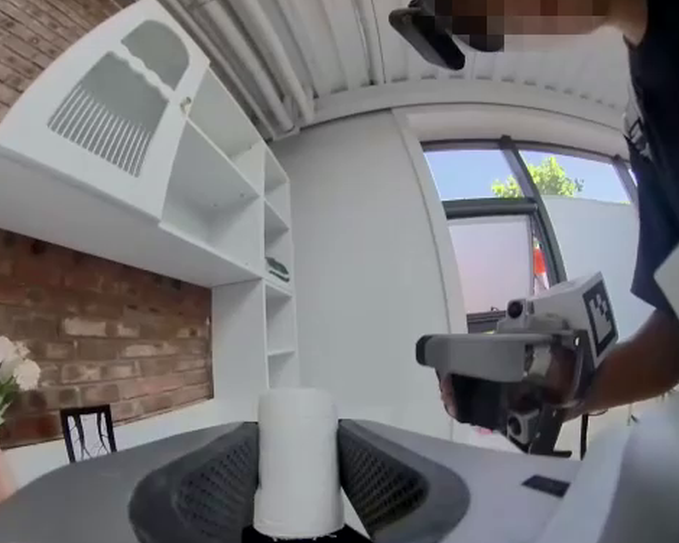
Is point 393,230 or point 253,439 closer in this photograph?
point 253,439

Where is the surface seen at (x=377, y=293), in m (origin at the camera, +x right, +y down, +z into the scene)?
(0.220, 0.125, 1.251)

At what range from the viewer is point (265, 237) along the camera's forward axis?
42.76 inches

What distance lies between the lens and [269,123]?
4.869 feet

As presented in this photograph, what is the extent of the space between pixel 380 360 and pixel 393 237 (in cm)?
72.6

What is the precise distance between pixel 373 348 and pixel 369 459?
3.736ft

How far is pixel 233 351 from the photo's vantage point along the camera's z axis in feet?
2.181

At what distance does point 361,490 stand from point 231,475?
61mm

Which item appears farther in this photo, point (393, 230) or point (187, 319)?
point (393, 230)

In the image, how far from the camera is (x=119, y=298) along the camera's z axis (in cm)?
43.4

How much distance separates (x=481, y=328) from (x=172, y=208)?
1.743 m

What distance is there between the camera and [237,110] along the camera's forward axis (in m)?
0.748

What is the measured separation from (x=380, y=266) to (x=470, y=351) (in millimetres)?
1182

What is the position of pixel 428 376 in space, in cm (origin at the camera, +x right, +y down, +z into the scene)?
(48.5, 53.1, 105.0)

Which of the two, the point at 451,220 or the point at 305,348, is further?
the point at 451,220

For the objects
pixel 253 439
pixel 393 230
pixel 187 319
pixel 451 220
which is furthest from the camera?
pixel 451 220

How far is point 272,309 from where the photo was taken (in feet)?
3.215

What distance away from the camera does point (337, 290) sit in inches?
51.01

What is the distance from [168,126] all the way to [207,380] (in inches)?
34.48

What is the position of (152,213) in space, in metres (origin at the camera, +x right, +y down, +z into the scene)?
(-0.321, -0.119, 0.300)

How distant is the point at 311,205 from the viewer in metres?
1.536

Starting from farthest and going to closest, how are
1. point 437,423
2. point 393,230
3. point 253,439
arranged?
point 393,230 > point 437,423 > point 253,439

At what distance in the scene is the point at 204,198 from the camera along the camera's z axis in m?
0.748
